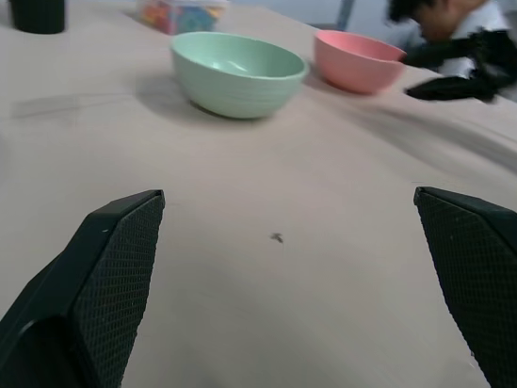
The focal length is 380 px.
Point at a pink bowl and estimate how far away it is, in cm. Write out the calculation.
Position in the image: (360, 64)
Opposite edges: (315, 51), (398, 75)
Apparent span = sqrt((398 - 315)**2 + (75 - 51)**2) = 86 px
Physical span ~ 11.1 cm
Distance from the camera = focal length * physical span / apparent span = 380 * 11.1 / 86 = 49.0 cm
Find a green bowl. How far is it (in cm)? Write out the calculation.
Position in the image: (223, 75)
Opposite edges: (174, 64), (298, 89)
Apparent span = sqrt((298 - 174)**2 + (89 - 64)**2) = 126 px
Physical span ~ 11.4 cm
Distance from the camera = focal length * physical span / apparent span = 380 * 11.4 / 126 = 34.4 cm
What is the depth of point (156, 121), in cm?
33.5
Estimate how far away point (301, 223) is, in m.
0.247
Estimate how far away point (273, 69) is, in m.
0.412
